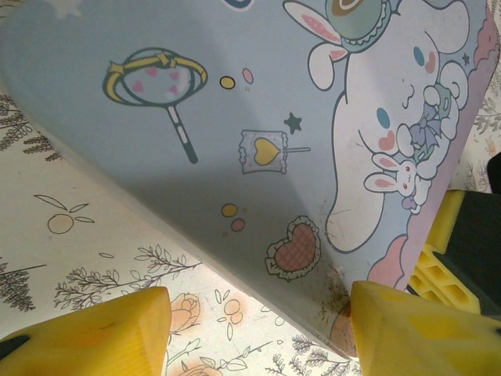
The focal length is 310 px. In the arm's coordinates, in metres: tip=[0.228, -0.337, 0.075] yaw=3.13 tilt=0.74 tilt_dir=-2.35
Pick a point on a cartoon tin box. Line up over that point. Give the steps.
Cartoon tin box: at (235, 141)
Where the gripper would land: (259, 300)
Gap right in the picture ≈ -0.017 m
Gap up in the picture ≈ 0.045 m
Picture right, in the arm's axes = (cos(yaw), sin(yaw)) = (cos(3.13), sin(3.13)) = (-1.000, 0.012)
Picture up, in the arm's axes = (-sin(yaw), cos(yaw)) = (-0.012, -1.000)
Move = gap right × picture right + gap up × picture up = -0.017 × (-1.000, 0.012) + 0.045 × (-0.012, -1.000) = (0.016, -0.045) m
New position = tip + move = (0.228, -0.337) + (0.016, -0.045) = (0.244, -0.382) m
Distance to move = √(0.016² + (-0.045)²) = 0.048 m
Lined up already (within 0.02 m)? 0.048 ≥ 0.02, so no
